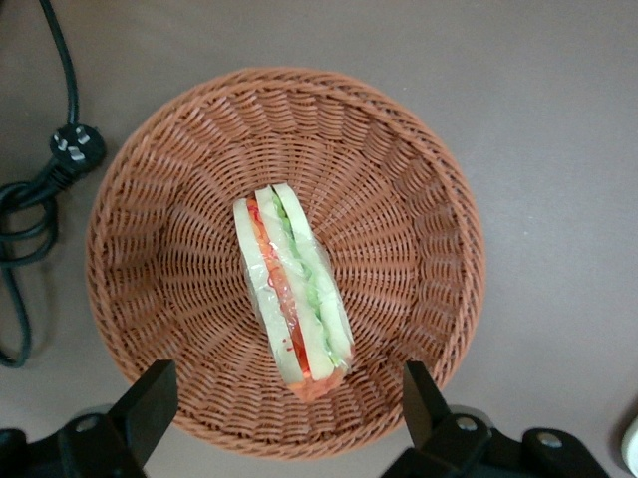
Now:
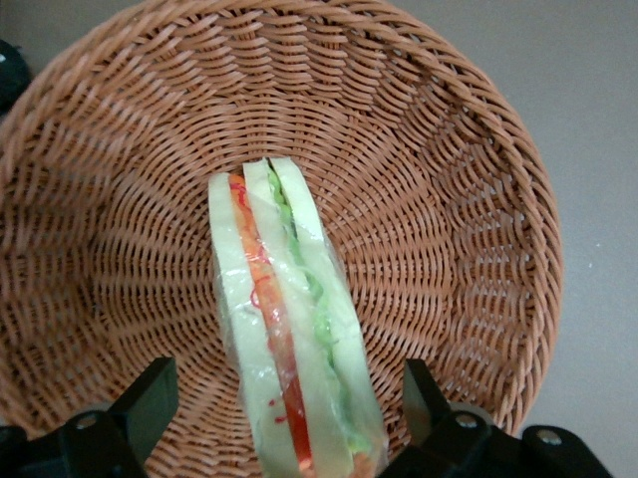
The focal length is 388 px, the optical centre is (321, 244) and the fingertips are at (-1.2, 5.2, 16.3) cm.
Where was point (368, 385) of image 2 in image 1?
[341, 327]
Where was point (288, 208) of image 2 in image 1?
[288, 220]
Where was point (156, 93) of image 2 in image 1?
[190, 148]
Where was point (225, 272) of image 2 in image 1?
[250, 267]
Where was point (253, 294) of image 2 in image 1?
[269, 279]
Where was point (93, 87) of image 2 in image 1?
[151, 153]
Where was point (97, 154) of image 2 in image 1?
[156, 195]
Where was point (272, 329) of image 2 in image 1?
[281, 298]
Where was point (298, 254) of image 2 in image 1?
[296, 251]
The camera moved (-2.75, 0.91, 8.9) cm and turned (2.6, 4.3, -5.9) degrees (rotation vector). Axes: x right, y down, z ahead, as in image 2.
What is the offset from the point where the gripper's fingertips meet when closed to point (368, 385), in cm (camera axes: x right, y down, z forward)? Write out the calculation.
Match in image 1: (341, 327)
Lens distortion: small
Without the rotation = (341, 327) rotated by (-2.6, -4.3, 5.9) degrees = (302, 346)
Parallax in x = 302 - 368 = -66 px
Pixels from centre = 302 - 321 = -19 px
Depth = (focal length * move right - pixels from centre * move ahead) / parallax = (388 * (-2.75) - (-19) * 8.9) / (-66) = (-1067 - (-169.1)) / (-66) = -897.9 / (-66) = 13.6 cm
Right of the camera = (x - centre x) * depth / focal length = (368 - 321) * 13.6 / 388 = 1.6 cm
Down from the camera = (y - centre y) * depth / focal length = (385 - 244) * 13.6 / 388 = 4.9 cm
From the fingertips = (right, down, depth) - fingertips = (1.6, 4.9, 13.6) - (-1.2, 5.2, 16.3) = (2.8, -0.3, -2.7) cm
Between the fingers? maybe
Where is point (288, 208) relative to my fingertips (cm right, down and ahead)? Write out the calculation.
Match in image 1: (288, 220)
Lens distortion: small
Without the rotation = (288, 220) rotated by (-2.6, -4.3, 5.9) degrees = (260, 233)
Parallax in x = 260 - 288 = -28 px
Pixels from centre = 260 - 321 = -61 px
Depth = (focal length * move right - pixels from centre * move ahead) / parallax = (388 * (-2.75) - (-61) * 8.9) / (-28) = (-1067 - (-542.9)) / (-28) = -524.1 / (-28) = 18.7 cm
Right of the camera = (x - centre x) * depth / focal length = (288 - 321) * 18.7 / 388 = -1.6 cm
Down from the camera = (y - centre y) * depth / focal length = (208 - 244) * 18.7 / 388 = -1.7 cm
From the fingertips = (right, down, depth) - fingertips = (-1.6, -1.7, 18.7) - (-1.2, 5.2, 16.3) = (-0.4, -6.9, 2.4) cm
Between the fingers? no
